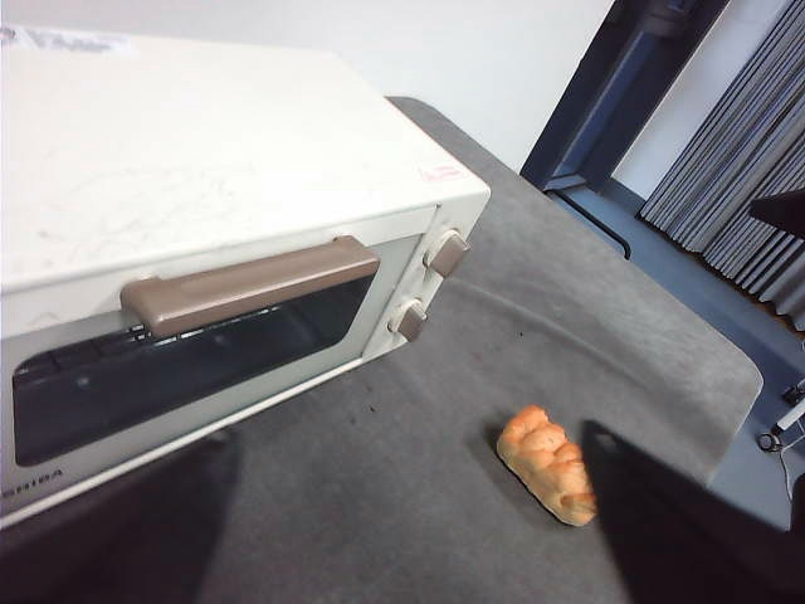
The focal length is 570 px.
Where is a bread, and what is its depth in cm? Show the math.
Pixel: (535, 447)
Edges: (528, 490), (576, 445)
Span in the image = √((576 - 528)² + (490 - 445)²) = 66 px
Actual span ≈ 5.6 cm
Depth = focal length × actual span / span in the image = 570 × 5.6 / 66 = 48.4 cm
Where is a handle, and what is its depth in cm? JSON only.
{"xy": [171, 307], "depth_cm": 24.1}
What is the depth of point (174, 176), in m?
0.286
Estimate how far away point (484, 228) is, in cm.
83.6
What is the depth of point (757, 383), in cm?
82.2
